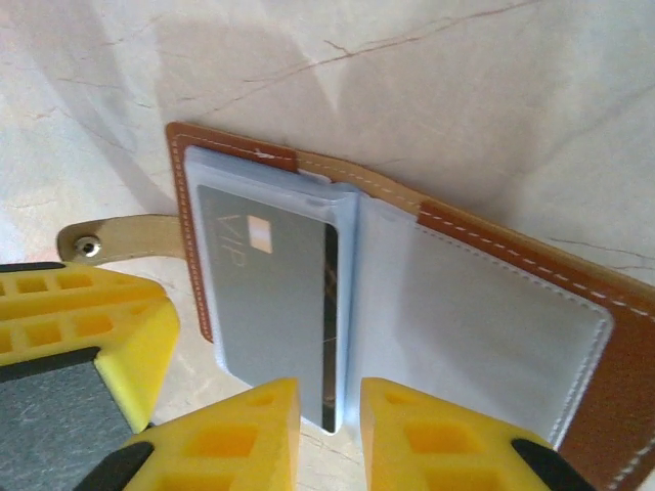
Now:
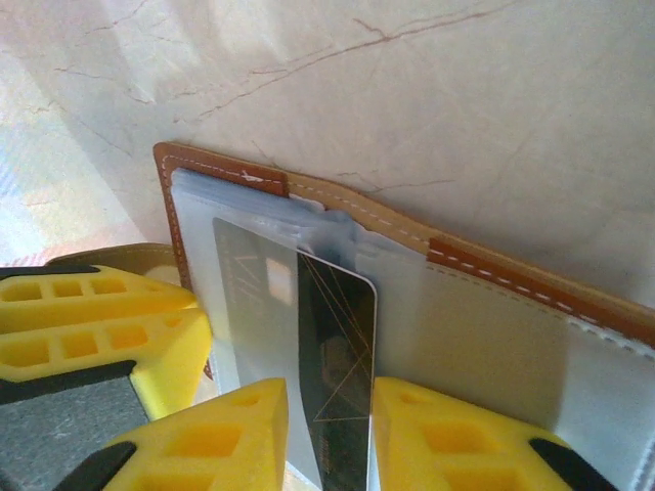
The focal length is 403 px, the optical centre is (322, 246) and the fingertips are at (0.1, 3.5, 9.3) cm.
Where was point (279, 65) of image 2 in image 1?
[267, 75]
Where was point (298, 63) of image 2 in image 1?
[282, 73]
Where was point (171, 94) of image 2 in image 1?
[173, 99]
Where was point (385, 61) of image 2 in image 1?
[349, 72]
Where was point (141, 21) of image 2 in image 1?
[146, 39]
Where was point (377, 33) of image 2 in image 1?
[342, 50]
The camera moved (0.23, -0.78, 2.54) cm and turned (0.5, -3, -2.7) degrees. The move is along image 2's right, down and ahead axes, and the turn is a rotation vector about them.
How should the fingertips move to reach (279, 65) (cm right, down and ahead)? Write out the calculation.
In image 1: (267, 75)
Lens distortion: small
Without the rotation = (267, 75) rotated by (-0.5, 3, 2.7) degrees = (296, 78)
Disparity in x = 296 - 279 = 17 px
Pixels from centre = 296 - 322 = -26 px
Depth = (focal length * move right - pixels from centre * move ahead) / disparity = (403 * 0.23 - (-26) * 2.54) / 17 = (92.69 - (-66.04)) / 17 = 158.73 / 17 = 9.3 cm
Right of the camera = (x - centre x) * depth / focal length = (279 - 322) * 9.3 / 403 = -1.0 cm
Down from the camera = (y - centre y) * depth / focal length = (65 - 246) * 9.3 / 403 = -4.2 cm
From the fingertips = (right, down, depth) - fingertips = (-1.0, -4.2, 9.3) - (0.1, 3.5, 9.3) = (-1.1, -7.7, 0.0) cm
Would the fingertips close on that exact spot? no
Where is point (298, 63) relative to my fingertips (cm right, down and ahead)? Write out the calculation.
In image 1: (282, 73)
Lens distortion: small
Without the rotation = (282, 73) rotated by (-0.5, 3, 2.7) degrees = (311, 77)
Disparity in y = 77 - 63 = 14 px
Pixels from centre = 77 - 246 = -169 px
Depth = (focal length * move down - pixels from centre * move ahead) / disparity = (403 * (-0.78) - (-169) * 2.54) / 14 = (-314.34 - (-429.26)) / 14 = 114.92 / 14 = 8.2 cm
Right of the camera = (x - centre x) * depth / focal length = (298 - 322) * 8.2 / 403 = -0.5 cm
Down from the camera = (y - centre y) * depth / focal length = (63 - 246) * 8.2 / 403 = -3.7 cm
From the fingertips = (right, down, depth) - fingertips = (-0.5, -3.7, 8.2) - (0.1, 3.5, 9.3) = (-0.6, -7.2, -1.1) cm
Would the fingertips close on that exact spot? no
